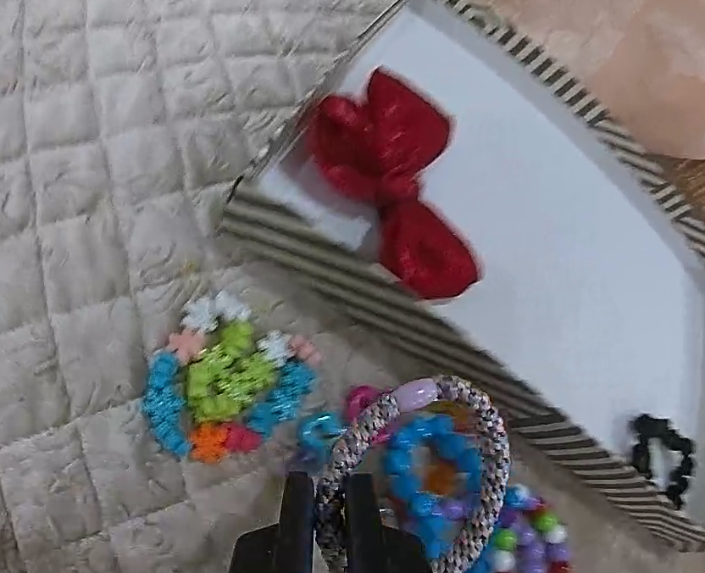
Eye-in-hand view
So how far is point (524,197) from the satin red bow at (400,194)? (Unit: centimeters) Digits only.
Answer:
10.6
From the viewpoint of this shot, is the crinkled black scrunchie under 60 centimetres away?
Answer:
Yes
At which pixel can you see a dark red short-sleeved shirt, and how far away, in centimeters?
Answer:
Not in frame
